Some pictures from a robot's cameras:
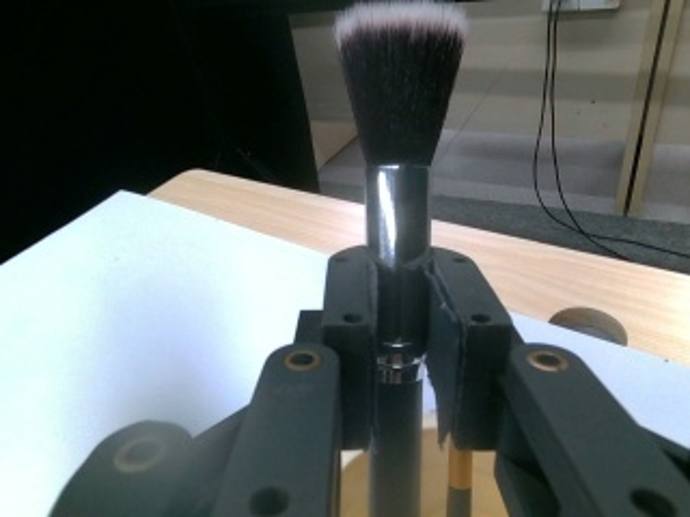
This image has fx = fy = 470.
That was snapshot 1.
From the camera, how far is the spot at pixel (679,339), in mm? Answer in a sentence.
The z-distance from the camera to the spot at pixel (679,339) is 290 mm.

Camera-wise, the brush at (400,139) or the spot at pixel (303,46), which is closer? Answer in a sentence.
Between the brush at (400,139) and the spot at pixel (303,46), the one that comes first in depth is the brush at (400,139).

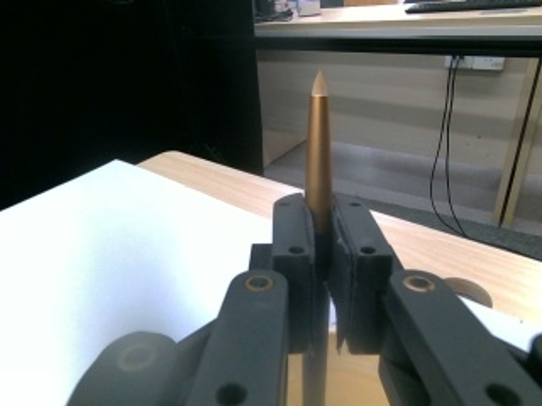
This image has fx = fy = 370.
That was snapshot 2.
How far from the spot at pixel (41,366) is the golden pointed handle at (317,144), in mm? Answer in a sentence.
The 3D distance between the golden pointed handle at (317,144) and the spot at pixel (41,366) comes to 299 mm.

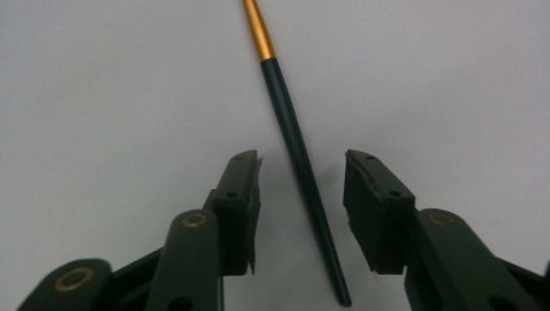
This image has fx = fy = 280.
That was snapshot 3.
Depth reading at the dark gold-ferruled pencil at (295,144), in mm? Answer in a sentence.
From where the picture was taken, the dark gold-ferruled pencil at (295,144) is about 118 mm away.

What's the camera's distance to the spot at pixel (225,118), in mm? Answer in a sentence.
The spot at pixel (225,118) is at a depth of 119 mm.

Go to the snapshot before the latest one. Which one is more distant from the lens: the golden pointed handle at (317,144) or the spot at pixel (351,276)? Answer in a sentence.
Depth comparison of the golden pointed handle at (317,144) and the spot at pixel (351,276): the farther is the golden pointed handle at (317,144).

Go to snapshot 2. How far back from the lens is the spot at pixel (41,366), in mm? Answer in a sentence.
The camera sees the spot at pixel (41,366) at a depth of 284 mm.

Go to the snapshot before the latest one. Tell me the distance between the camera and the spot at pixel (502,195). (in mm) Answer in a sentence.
From the lens, the spot at pixel (502,195) is about 1300 mm away.

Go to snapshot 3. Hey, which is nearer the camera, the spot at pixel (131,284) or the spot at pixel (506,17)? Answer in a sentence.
Depth-wise, of the spot at pixel (131,284) and the spot at pixel (506,17), the nearer is the spot at pixel (131,284).

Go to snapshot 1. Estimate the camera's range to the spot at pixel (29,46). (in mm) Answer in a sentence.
Along the camera's viewing axis, the spot at pixel (29,46) is 1117 mm out.

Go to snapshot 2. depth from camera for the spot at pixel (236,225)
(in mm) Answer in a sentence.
The distance between the lens and the spot at pixel (236,225) is 412 mm.

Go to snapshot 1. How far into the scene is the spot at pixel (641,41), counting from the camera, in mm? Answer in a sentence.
Relative to the camera, the spot at pixel (641,41) sits at a depth of 1082 mm.

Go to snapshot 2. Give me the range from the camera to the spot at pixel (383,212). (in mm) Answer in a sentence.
In camera coordinates, the spot at pixel (383,212) has a depth of 1601 mm.

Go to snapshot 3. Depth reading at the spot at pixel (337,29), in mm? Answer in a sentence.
Along the camera's viewing axis, the spot at pixel (337,29) is 122 mm out.

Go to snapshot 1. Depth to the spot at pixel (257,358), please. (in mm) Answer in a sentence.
The camera sees the spot at pixel (257,358) at a depth of 326 mm.

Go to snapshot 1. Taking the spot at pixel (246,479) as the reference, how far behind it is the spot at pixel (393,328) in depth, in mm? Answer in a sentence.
Compared with the spot at pixel (246,479), the spot at pixel (393,328) is farther from the lens by 44 mm.

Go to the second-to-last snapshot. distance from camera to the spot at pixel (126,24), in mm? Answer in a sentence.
The z-distance from the camera to the spot at pixel (126,24) is 1352 mm.

